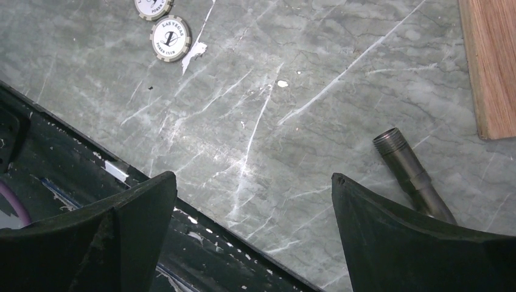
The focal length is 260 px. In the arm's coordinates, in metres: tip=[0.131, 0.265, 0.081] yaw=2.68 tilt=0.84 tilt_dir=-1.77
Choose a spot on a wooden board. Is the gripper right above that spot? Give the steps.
Wooden board: pixel (488, 15)
Where the gripper would land: (281, 161)
Offset right in the picture ≈ 0.135 m
Offset up in the picture ≈ 0.097 m
Picture right, in the arm's axes = (cos(yaw), sin(yaw)) = (cos(2.68), sin(2.68)) = (-0.895, 0.445)
Picture up, in the arm's axes = (-sin(yaw), cos(yaw)) = (-0.445, -0.895)
Move = offset right · picture right + offset up · picture up = 0.135 · (-0.895, 0.445) + 0.097 · (-0.445, -0.895) = (-0.164, -0.027) m
Goal = tip + move = (0.131, 0.265) + (-0.164, -0.027) = (-0.033, 0.238) m
Length of the move = √((-0.164)² + (-0.027)²) = 0.166 m
Lined up (within 0.02 m)? 0.166 ≥ 0.02, so no
